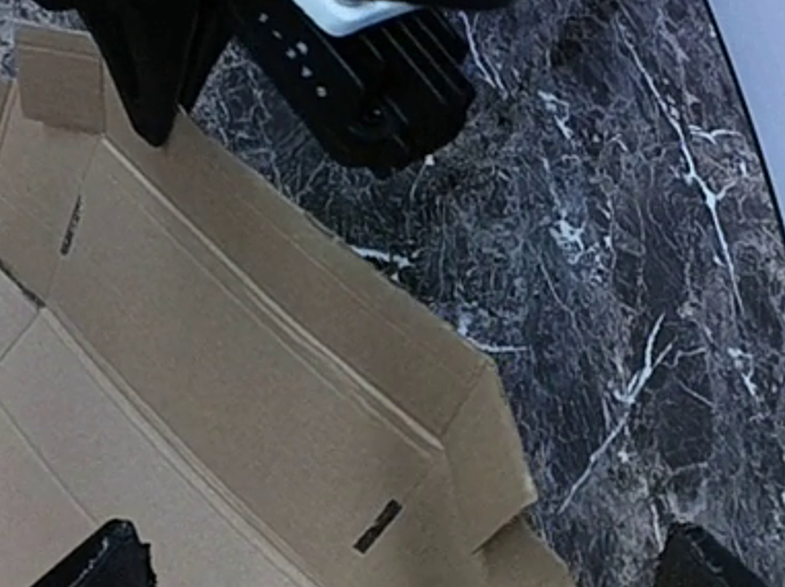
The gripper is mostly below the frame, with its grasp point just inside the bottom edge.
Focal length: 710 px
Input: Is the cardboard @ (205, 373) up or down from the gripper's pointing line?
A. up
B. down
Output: B
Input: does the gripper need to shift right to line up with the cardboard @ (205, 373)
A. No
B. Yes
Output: A
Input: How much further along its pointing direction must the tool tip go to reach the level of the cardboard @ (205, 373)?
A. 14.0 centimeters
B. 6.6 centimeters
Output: A
